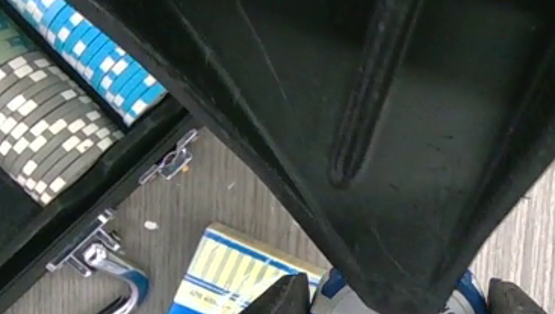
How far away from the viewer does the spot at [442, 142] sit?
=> Roughly 0.087 m.
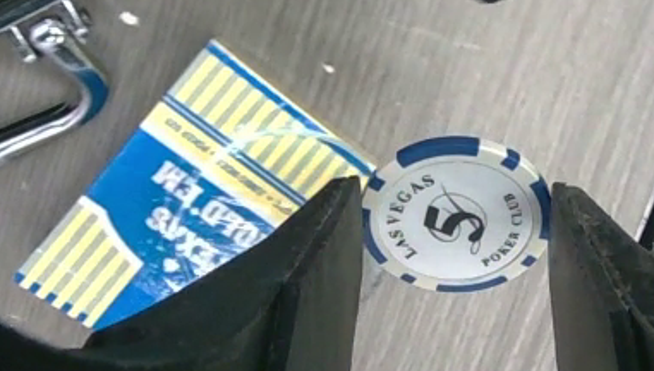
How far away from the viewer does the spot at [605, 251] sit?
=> Roughly 0.098 m.
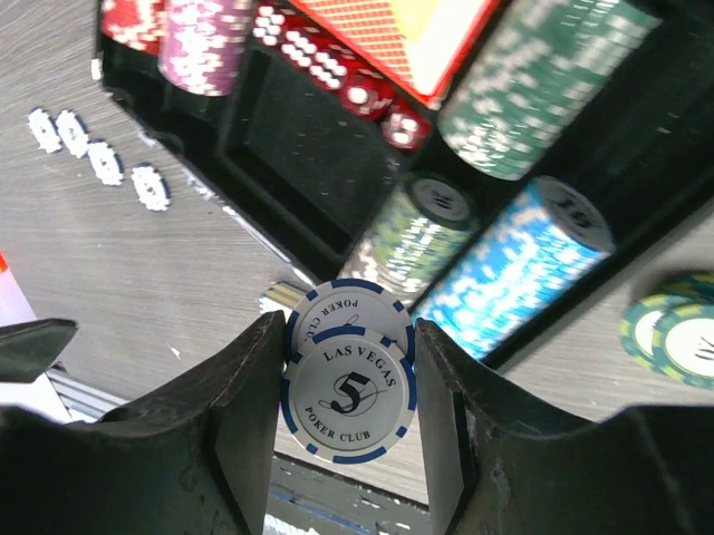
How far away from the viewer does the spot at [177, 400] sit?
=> Roughly 0.079 m.
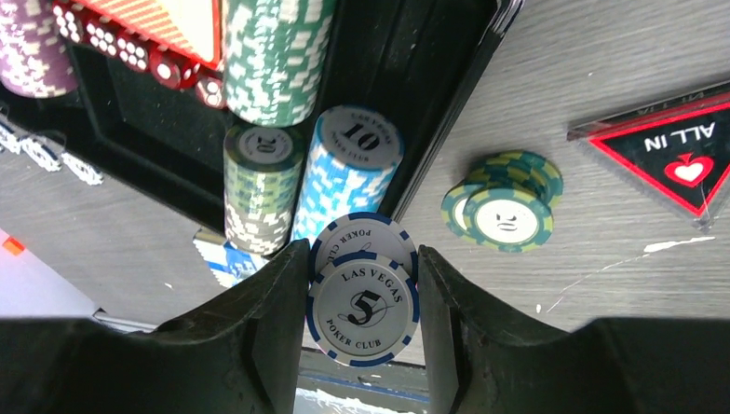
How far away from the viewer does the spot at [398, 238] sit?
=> Roughly 0.146 m.
